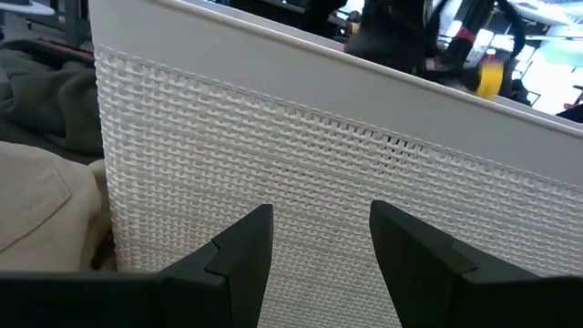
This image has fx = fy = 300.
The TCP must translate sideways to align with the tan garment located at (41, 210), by 12.8cm left.
